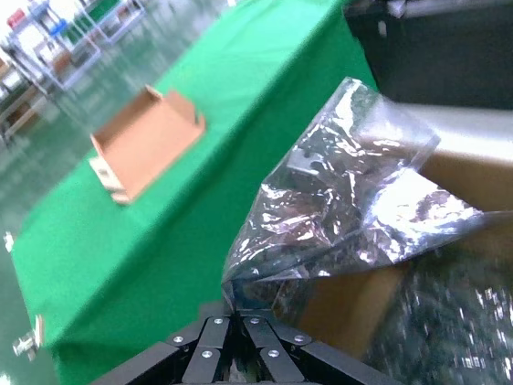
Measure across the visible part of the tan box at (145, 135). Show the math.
Physical size: about 29.7 cm
Opposite edges: (99, 179), (186, 98)
Apparent size = sqrt((186 - 99)^2 + (179 - 98)^2) = 119 px
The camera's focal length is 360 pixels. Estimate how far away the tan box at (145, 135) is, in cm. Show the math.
Distance = focal length * physical size / apparent size = 360 * 29.7 / 119 = 89.8 cm
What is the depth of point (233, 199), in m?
0.809
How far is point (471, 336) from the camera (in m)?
0.271
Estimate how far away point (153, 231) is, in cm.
72.1
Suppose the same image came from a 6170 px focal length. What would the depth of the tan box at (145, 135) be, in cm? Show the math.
Distance = focal length * physical size / apparent size = 6170 * 29.7 / 119 = 1539.9 cm
